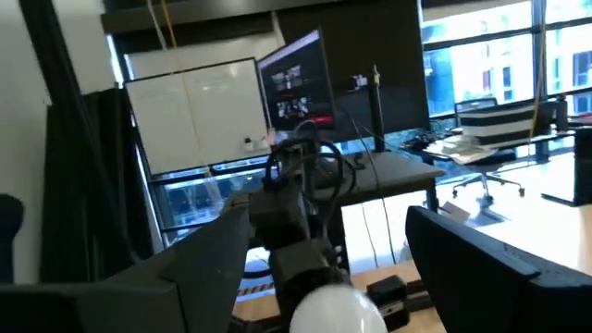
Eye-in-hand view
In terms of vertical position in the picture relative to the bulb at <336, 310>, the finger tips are further up.
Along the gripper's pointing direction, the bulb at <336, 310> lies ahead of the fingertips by 3.6 centimeters.
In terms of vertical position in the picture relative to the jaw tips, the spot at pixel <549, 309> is further down.
